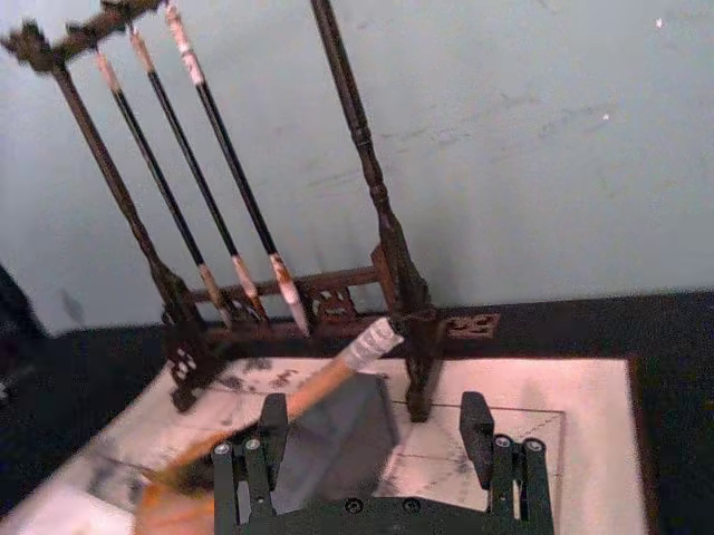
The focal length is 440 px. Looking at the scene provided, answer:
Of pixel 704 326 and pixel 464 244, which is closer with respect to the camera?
pixel 704 326

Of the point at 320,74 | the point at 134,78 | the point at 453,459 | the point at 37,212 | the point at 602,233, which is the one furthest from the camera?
the point at 37,212

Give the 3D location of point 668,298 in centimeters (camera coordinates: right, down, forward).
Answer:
(25.5, 2.5, 35.2)

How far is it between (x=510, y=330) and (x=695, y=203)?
0.168 meters

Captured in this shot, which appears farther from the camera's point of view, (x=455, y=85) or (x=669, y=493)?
(x=455, y=85)

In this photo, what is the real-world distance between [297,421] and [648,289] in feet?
1.019

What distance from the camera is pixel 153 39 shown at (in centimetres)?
45.1

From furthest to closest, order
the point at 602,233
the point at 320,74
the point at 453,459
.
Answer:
the point at 320,74 > the point at 602,233 > the point at 453,459

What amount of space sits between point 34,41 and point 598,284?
0.515 m

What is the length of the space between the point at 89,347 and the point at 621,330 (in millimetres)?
758

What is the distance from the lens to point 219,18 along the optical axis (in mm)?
411

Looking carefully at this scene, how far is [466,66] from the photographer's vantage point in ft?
1.131

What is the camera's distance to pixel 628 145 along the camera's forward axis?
32.6cm

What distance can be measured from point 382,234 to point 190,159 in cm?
16.3

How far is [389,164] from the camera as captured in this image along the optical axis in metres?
0.411

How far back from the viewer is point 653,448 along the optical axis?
248 millimetres

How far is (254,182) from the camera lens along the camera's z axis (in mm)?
488

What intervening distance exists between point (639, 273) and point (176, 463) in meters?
0.407

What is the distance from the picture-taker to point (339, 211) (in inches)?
18.23

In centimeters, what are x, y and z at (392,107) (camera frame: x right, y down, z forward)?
(3.3, -14.1, 38.4)

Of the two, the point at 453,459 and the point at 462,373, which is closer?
the point at 453,459

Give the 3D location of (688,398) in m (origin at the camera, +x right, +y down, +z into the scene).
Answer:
(0.205, 0.080, 0.267)

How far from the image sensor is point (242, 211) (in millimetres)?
517
